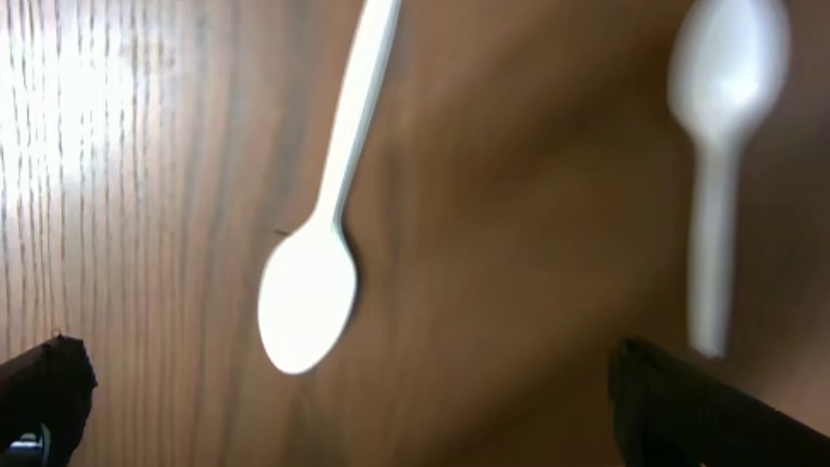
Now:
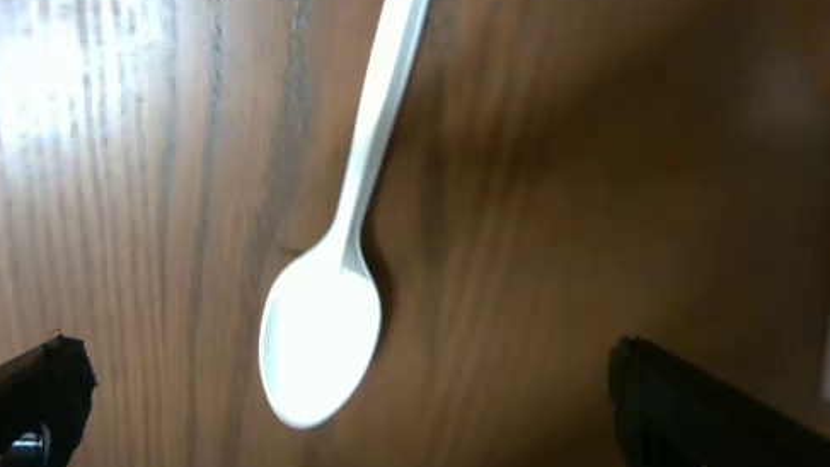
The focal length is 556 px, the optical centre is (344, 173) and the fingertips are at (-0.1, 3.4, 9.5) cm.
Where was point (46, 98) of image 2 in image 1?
[103, 113]
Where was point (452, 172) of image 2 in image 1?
[405, 173]
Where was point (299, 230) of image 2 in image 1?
[289, 218]
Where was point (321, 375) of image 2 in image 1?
[306, 334]
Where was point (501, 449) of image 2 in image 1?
[453, 398]
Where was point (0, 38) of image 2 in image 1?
[72, 69]
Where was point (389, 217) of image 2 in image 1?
[360, 208]
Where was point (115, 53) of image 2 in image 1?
[157, 81]
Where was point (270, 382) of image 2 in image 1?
[266, 341]
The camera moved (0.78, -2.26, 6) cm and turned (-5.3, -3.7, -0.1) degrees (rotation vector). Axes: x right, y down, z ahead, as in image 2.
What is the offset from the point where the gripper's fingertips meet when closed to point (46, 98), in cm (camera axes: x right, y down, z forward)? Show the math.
In image 1: (103, 113)
Lens distortion: small
Without the rotation = (103, 113) rotated by (5.3, 3.7, 0.1) degrees = (142, 62)
Parallax in x = 142 - 46 = 96 px
Pixels from centre = 142 - 344 = -202 px
Depth = (focal length × move right - pixels from centre × move ahead) / parallax = (556 × 0.78 - (-202) × 6) / 96 = (433.68 - (-1212)) / 96 = 1645.68 / 96 = 17.1 cm
Right of the camera = (x - centre x) × depth / focal length = (46 - 344) × 17.1 / 556 = -9.2 cm
Down from the camera = (y - centre y) × depth / focal length = (98 - 173) × 17.1 / 556 = -2.3 cm
Offset = (right, down, depth) - fingertips = (-9.2, -2.3, 17.1) - (-0.1, 3.4, 9.5) = (-9.1, -5.7, 7.6) cm
Between the fingers? no
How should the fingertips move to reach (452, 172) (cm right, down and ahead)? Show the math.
In image 1: (405, 173)
Lens distortion: small
Without the rotation = (405, 173) rotated by (5.3, 3.7, 0.1) degrees = (442, 121)
Parallax in y = 121 - 172 = -51 px
Pixels from centre = 121 - 173 = -52 px
Depth = (focal length × move down - pixels from centre × move ahead) / parallax = (556 × (-2.26) - (-52) × 6) / (-51) = (-1256.56 - (-312)) / (-51) = -944.56 / (-51) = 18.5 cm
Right of the camera = (x - centre x) × depth / focal length = (452 - 344) × 18.5 / 556 = 3.6 cm
Down from the camera = (y - centre y) × depth / focal length = (172 - 173) × 18.5 / 556 = 0.0 cm
Offset = (right, down, depth) - fingertips = (3.6, 0.0, 18.5) - (-0.1, 3.4, 9.5) = (3.7, -3.4, 9.0) cm
Between the fingers? no
